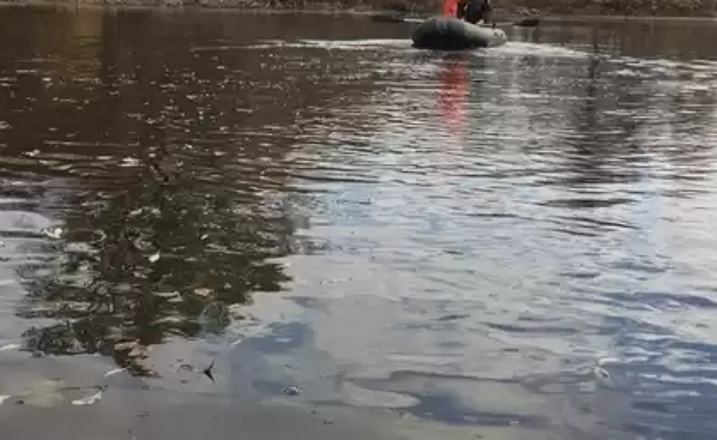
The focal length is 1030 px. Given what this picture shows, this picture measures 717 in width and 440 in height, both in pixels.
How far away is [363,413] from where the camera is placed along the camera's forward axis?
4924 mm

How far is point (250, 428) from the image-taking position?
469 cm

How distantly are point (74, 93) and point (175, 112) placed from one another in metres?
2.49

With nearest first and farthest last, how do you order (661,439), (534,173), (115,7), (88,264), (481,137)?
(661,439), (88,264), (534,173), (481,137), (115,7)

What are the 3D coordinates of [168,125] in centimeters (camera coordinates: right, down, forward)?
(-244, -121, 1316)

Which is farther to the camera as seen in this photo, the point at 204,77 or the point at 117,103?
the point at 204,77

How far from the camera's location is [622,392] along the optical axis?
522 cm

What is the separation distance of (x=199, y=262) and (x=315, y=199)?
229cm

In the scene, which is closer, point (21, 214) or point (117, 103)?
point (21, 214)

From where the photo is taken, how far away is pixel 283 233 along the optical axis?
315 inches

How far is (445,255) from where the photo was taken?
752 centimetres

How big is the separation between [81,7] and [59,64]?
95.0 ft

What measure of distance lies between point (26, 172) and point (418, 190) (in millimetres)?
3773

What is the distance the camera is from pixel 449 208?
905cm

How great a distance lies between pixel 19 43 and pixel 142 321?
21.5 metres

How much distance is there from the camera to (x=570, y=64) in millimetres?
25928

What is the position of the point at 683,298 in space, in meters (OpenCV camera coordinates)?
(2.12, 0.51, 6.71)

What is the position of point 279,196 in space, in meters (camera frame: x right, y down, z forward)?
(-0.72, -0.22, 9.34)

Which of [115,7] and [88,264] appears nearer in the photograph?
[88,264]

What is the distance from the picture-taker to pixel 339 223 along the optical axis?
331 inches

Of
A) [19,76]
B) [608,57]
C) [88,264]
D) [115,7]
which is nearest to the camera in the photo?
[88,264]

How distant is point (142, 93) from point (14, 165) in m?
6.38

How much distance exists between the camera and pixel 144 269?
6933 mm
